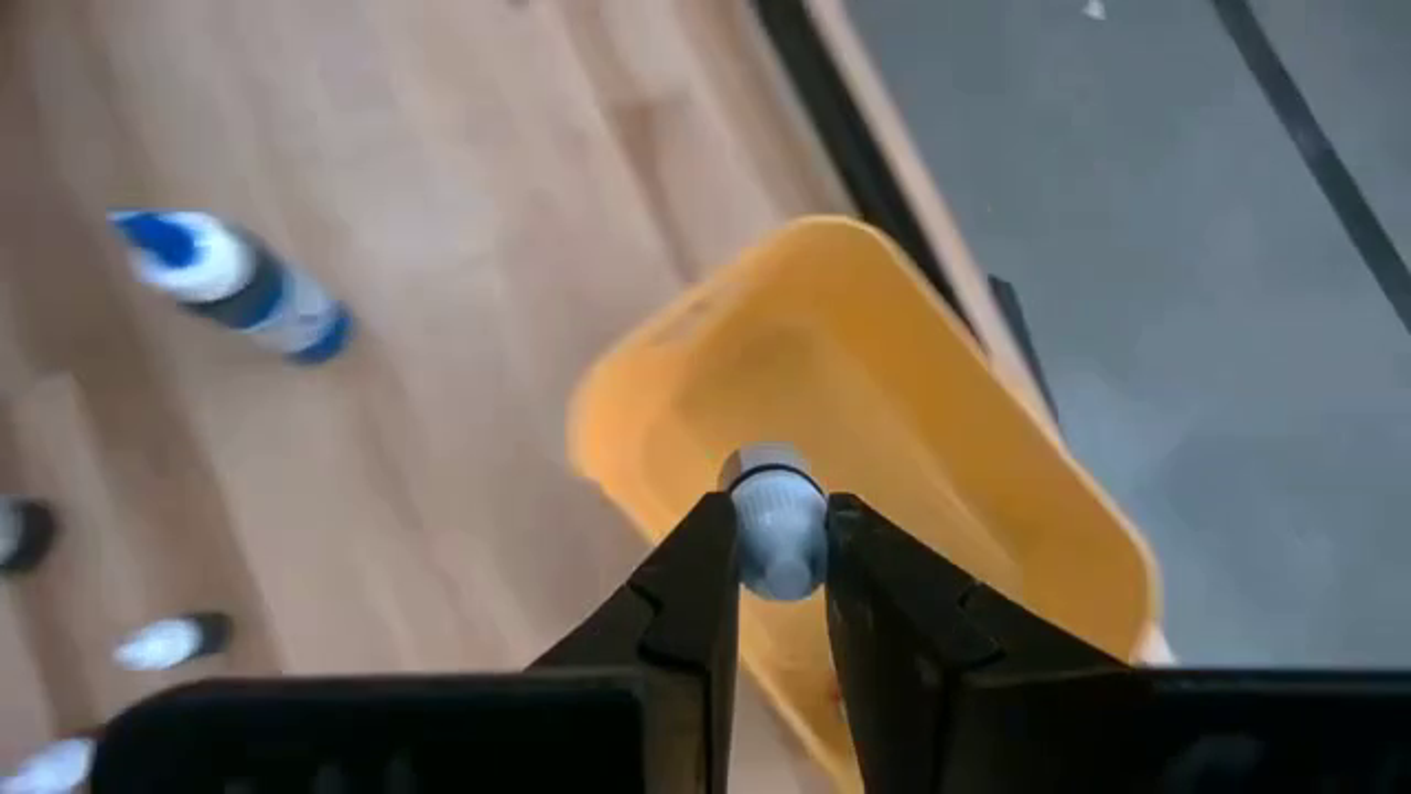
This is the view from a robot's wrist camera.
The physical width of the small bottle at (203,261) comes out to three centimetres.
Out of the yellow bin and the small bottle at (203,261), closest to the camera is the small bottle.
